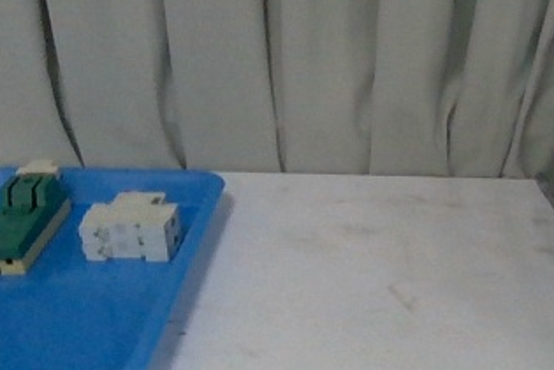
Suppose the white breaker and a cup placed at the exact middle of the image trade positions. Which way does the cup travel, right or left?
left

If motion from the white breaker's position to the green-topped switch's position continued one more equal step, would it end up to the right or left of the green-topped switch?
left

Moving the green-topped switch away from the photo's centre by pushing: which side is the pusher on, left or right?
right

